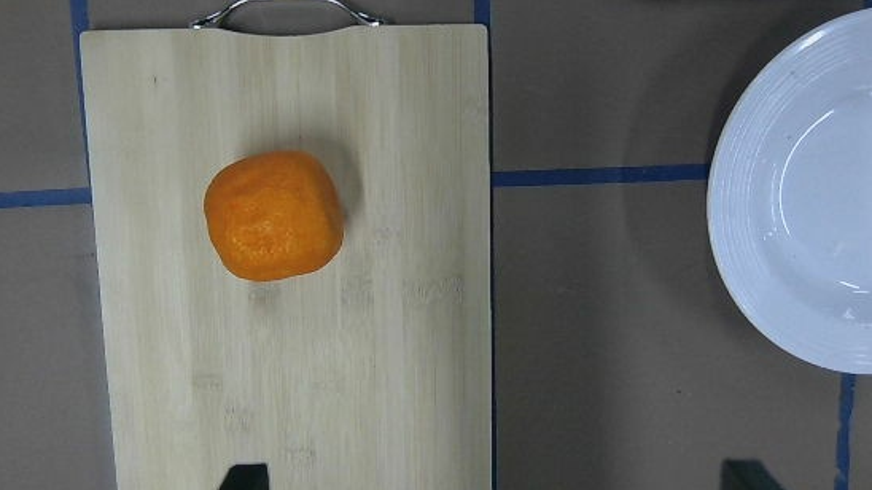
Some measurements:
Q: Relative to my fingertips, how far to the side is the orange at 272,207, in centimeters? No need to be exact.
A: Left 10 centimeters
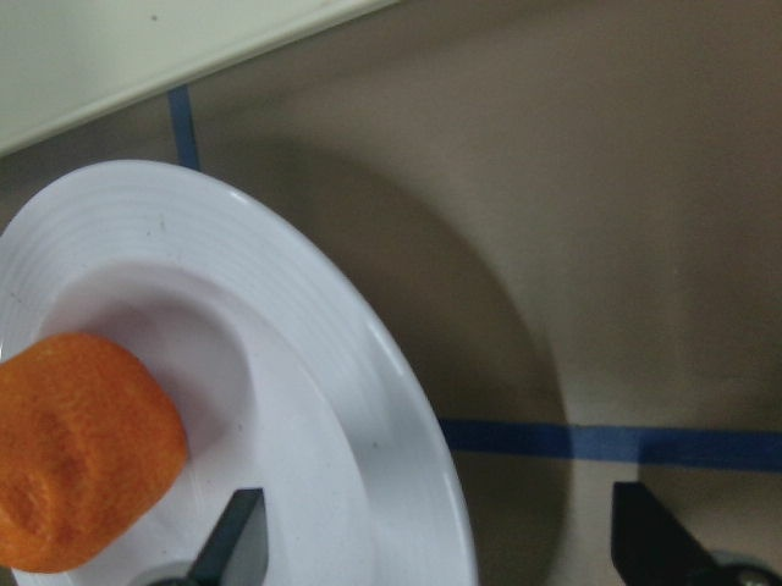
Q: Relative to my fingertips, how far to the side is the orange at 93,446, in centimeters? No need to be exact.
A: Left 11 centimeters
